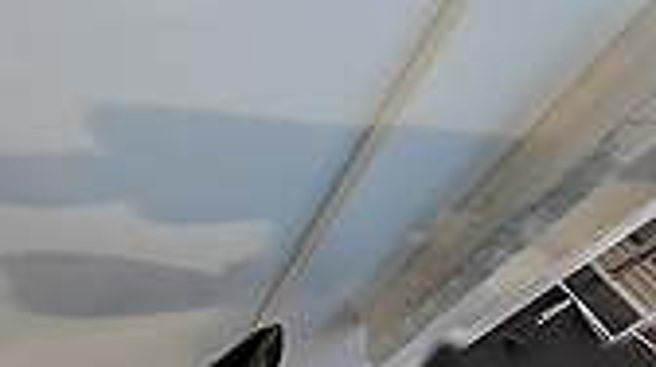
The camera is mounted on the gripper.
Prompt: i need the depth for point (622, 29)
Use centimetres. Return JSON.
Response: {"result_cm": 10.3}

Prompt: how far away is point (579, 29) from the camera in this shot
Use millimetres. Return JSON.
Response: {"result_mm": 102}

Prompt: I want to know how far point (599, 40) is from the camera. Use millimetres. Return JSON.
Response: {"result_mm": 104}

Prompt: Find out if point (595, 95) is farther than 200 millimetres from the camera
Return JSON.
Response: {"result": false}

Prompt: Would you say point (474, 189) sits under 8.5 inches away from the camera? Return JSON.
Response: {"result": true}

